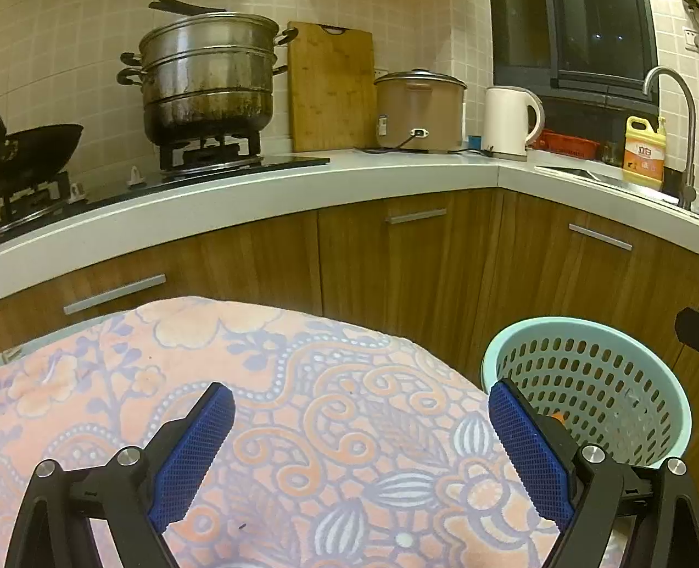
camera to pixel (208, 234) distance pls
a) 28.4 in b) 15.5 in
b
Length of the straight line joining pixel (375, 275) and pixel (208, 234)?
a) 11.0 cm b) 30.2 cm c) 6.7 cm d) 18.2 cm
b
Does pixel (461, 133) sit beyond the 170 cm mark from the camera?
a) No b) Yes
a
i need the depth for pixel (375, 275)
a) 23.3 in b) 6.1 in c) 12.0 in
a
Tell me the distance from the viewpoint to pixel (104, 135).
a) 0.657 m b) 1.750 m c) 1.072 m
a
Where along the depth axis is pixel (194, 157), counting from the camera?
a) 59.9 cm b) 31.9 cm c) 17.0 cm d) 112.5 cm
a
